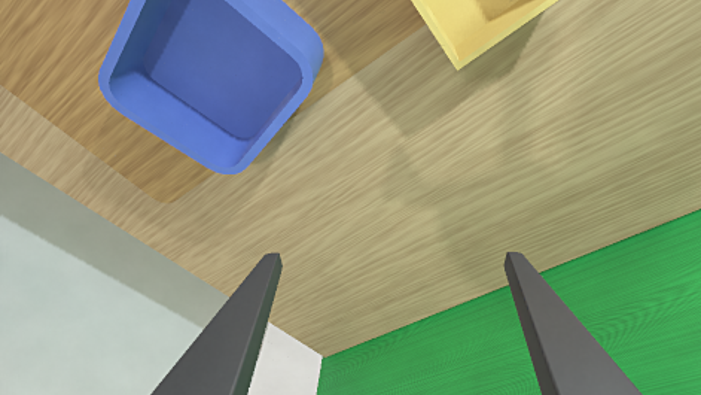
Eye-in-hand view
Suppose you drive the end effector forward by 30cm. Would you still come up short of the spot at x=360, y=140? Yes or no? no
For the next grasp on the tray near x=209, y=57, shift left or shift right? left
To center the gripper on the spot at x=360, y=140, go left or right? left
